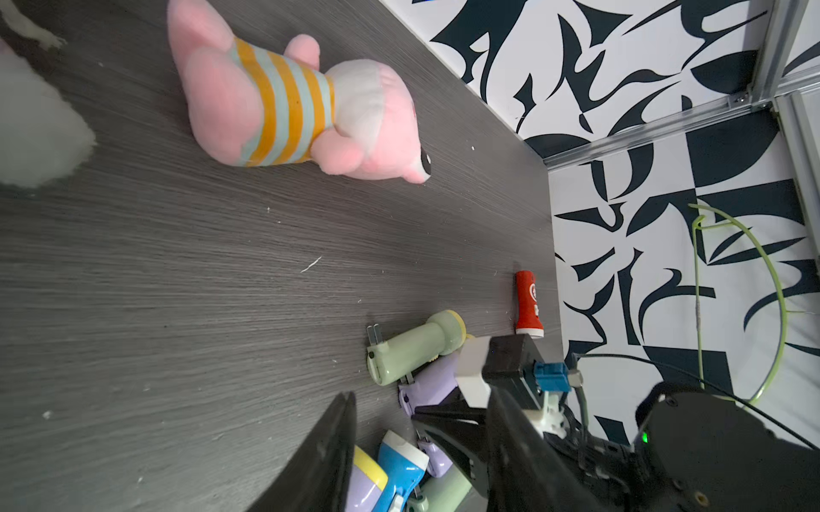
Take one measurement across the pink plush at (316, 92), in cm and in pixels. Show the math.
True size ≈ 15.9 cm
Edges: (181, 78), (412, 103)
Size in pixels = √((412 − 181)² + (103 − 78)²) = 232 px
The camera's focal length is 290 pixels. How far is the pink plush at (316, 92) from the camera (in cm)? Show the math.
Distance = focal length × true size / size in pixels = 290 × 15.9 / 232 = 19.9 cm
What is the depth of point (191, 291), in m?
0.20
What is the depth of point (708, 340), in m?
0.61
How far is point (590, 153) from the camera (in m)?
0.80
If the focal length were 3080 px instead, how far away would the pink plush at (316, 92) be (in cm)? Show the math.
Distance = focal length × true size / size in pixels = 3080 × 15.9 / 232 = 211.1 cm
